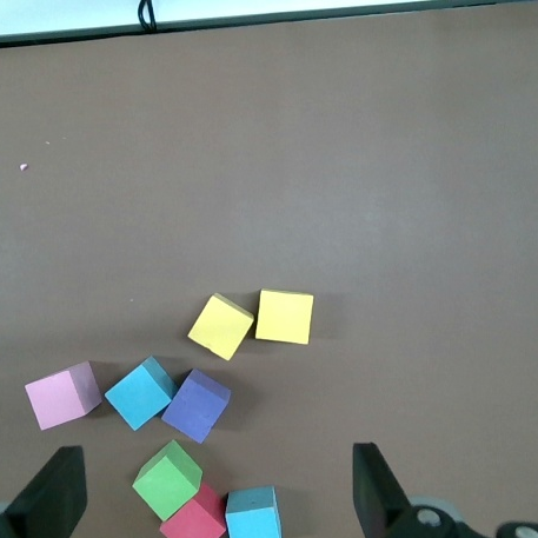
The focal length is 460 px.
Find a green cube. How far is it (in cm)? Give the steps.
Pixel: (165, 479)
Edge pixels: (144, 502), (192, 459)
Span in pixels = √((192 − 144)² + (502 − 459)²) = 64 px
Actual span ≈ 7.9 cm
Depth = focal length × actual span / span in pixels = 460 × 7.9 / 64 = 56.8 cm
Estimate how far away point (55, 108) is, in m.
0.608
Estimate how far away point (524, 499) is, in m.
0.606
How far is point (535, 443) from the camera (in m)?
0.603
